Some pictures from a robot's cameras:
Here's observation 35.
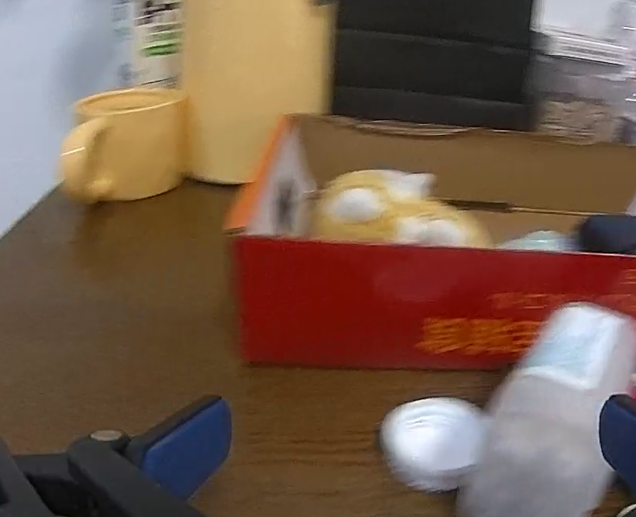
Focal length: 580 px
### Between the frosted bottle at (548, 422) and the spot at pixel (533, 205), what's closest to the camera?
The frosted bottle at (548, 422).

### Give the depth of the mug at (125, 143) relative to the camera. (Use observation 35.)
Approx. 444 millimetres.

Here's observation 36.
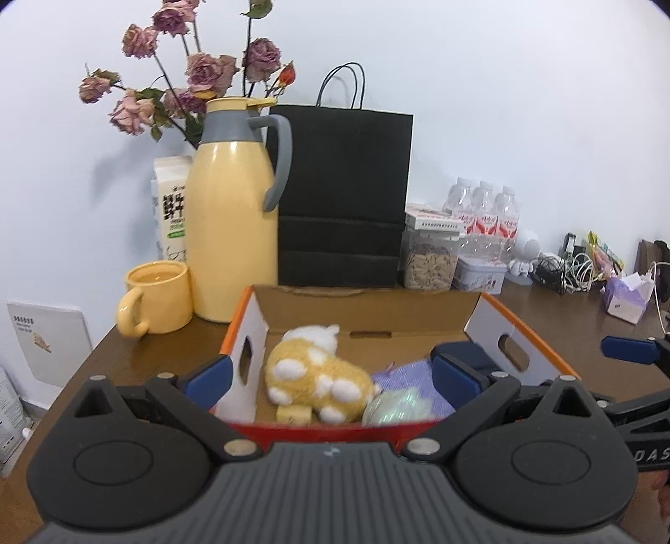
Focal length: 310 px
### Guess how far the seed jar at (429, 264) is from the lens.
Approx. 567 millimetres.

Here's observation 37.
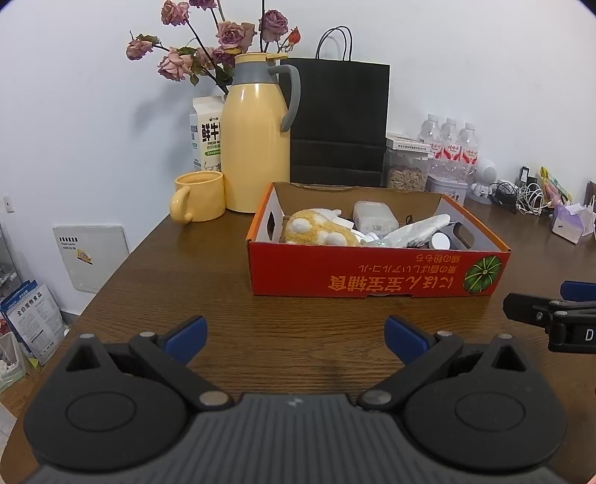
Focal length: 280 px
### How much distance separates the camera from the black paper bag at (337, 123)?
Approx. 585 millimetres.

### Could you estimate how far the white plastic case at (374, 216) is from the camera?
Approx. 428 millimetres.

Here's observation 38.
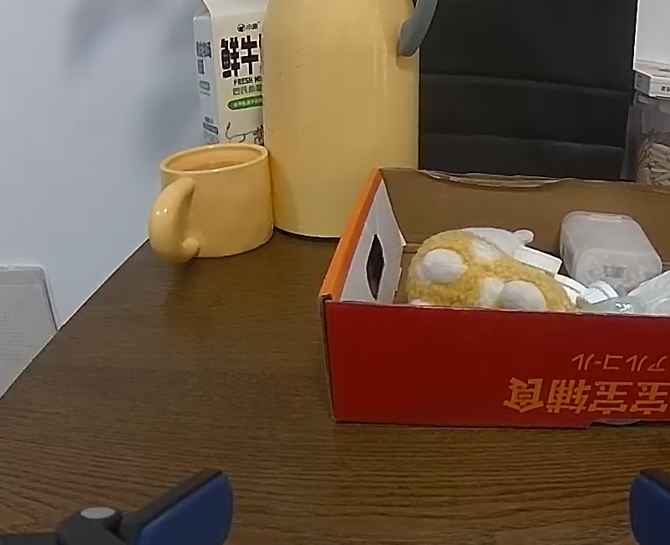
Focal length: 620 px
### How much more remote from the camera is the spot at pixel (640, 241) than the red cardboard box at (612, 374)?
Approx. 142 millimetres.

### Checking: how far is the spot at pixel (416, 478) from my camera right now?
Approx. 274 millimetres.

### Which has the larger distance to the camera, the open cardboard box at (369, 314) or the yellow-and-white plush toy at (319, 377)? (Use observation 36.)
The open cardboard box.

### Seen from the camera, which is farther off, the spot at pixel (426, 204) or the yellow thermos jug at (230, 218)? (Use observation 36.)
The spot at pixel (426, 204).

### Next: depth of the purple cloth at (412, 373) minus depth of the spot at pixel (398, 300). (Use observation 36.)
Approx. -72 millimetres.

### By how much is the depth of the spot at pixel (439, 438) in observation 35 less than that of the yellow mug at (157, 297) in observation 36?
147 millimetres.

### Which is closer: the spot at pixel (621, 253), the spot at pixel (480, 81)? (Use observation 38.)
The spot at pixel (621, 253).

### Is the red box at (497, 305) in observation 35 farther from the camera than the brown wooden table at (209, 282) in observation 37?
No.

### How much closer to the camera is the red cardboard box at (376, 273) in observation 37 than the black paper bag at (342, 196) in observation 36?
239 millimetres.

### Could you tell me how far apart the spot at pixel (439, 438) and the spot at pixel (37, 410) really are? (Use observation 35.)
Approx. 183 millimetres.

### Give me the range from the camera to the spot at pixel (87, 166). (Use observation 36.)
Approx. 544 millimetres.

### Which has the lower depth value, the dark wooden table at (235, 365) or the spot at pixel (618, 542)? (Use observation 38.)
The spot at pixel (618, 542).

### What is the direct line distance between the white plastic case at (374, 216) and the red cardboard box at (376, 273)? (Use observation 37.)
Approx. 161 millimetres.

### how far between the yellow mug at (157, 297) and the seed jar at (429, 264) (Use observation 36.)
Approx. 461 millimetres.

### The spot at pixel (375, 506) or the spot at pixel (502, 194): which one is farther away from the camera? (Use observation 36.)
The spot at pixel (502, 194).

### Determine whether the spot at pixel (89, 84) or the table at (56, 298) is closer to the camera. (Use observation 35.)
The table at (56, 298).

